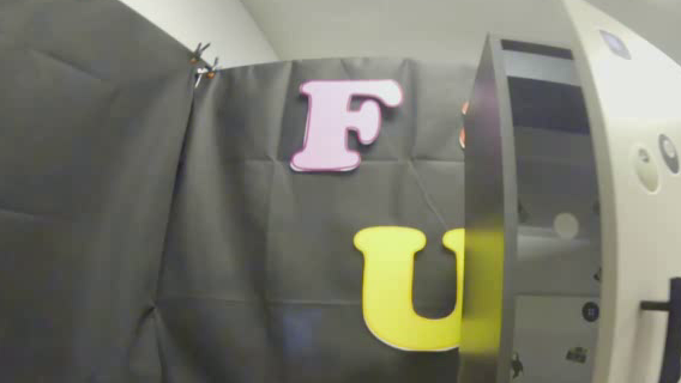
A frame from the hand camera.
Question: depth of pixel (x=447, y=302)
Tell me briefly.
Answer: Close to 80.0 cm.

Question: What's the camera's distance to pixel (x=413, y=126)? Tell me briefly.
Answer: 101.4 cm from the camera.

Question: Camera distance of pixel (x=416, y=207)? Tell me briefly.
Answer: Depth: 91.4 cm.

